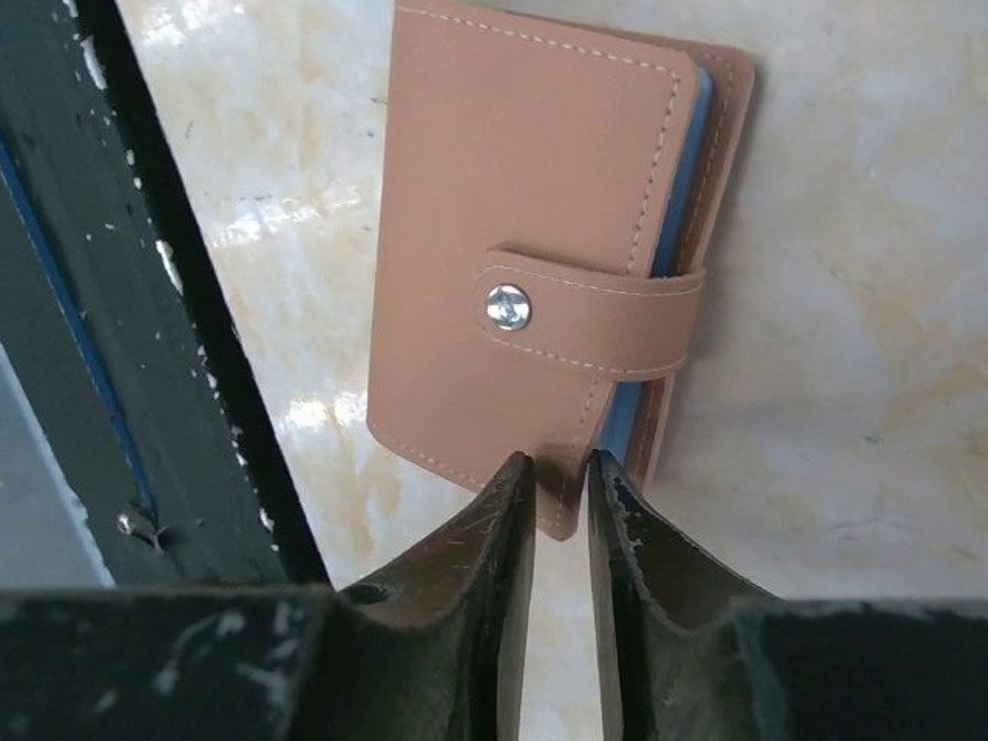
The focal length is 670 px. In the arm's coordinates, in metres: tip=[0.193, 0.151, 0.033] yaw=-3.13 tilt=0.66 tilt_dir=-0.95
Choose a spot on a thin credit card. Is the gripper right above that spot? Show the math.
Thin credit card: pixel (613, 440)
Where the gripper would land: (561, 467)
Gap right in the image ≈ 0.010 m
Gap up in the image ≈ 0.006 m
Image right, in the arm's axes = (cos(yaw), sin(yaw)) = (cos(-3.13), sin(-3.13)) = (-1.000, -0.012)
Image up, in the arm's axes = (-sin(yaw), cos(yaw)) = (0.012, -1.000)
Move = gap right × image right + gap up × image up = 0.010 × (-1.000, -0.012) + 0.006 × (0.012, -1.000) = (-0.010, -0.006) m
Goal = tip + move = (0.193, 0.151) + (-0.010, -0.006) = (0.183, 0.145) m
Distance to move = √((-0.010)² + (-0.006)²) = 0.012 m
Lined up (within 0.02 m)? 0.012 < 0.02, so yes
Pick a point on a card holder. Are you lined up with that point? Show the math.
Card holder: pixel (539, 107)
Where the gripper would land: (561, 467)
Gap right in the image ≈ -0.004 m
Gap up in the image ≈ 0.075 m
Image right, in the arm's axes = (cos(yaw), sin(yaw)) = (cos(-3.13), sin(-3.13)) = (-1.000, -0.012)
Image up, in the arm's axes = (-sin(yaw), cos(yaw)) = (0.012, -1.000)
Move = gap right × image right + gap up × image up = -0.004 × (-1.000, -0.012) + 0.075 × (0.012, -1.000) = (0.005, -0.075) m
Goal = tip + move = (0.193, 0.151) + (0.005, -0.075) = (0.198, 0.076) m
Distance to move = √(0.005² + (-0.075)²) = 0.075 m
Lined up (within 0.02 m)? 0.075 ≥ 0.02, so no
